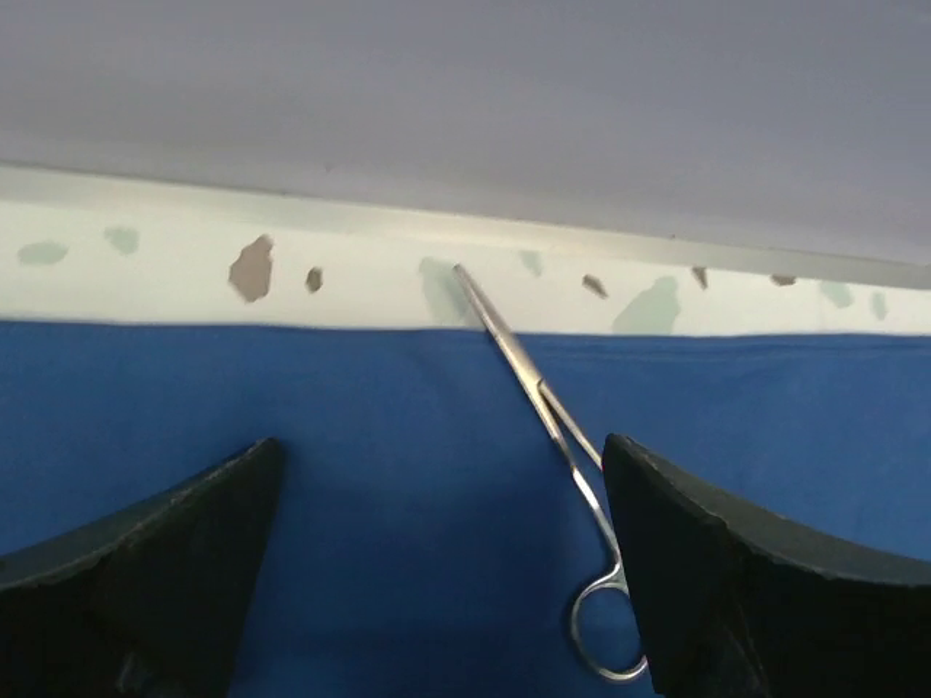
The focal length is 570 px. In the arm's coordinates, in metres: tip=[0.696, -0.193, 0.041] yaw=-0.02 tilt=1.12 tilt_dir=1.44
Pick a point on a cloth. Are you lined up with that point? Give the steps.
Cloth: at (434, 544)
Spot straight below the gripper: (435, 452)
Error right in the image ≈ 0.000 m
Error up in the image ≈ -0.025 m
Image right, in the arm's axes = (cos(yaw), sin(yaw)) = (cos(-0.02), sin(-0.02)) = (1.000, -0.020)
Image up, in the arm's axes = (-sin(yaw), cos(yaw)) = (0.020, 1.000)
Move = error right × image right + error up × image up = 0.000 × (1.000, -0.020) + (-0.025) × (0.020, 1.000) = (-0.001, -0.025) m
Target = tip + move = (0.696, -0.193) + (-0.001, -0.025) = (0.695, -0.218) m
Distance to move = √((-0.001)² + (-0.025)²) = 0.025 m
Lined up (within 0.02 m)? 0.025 ≥ 0.02, so no
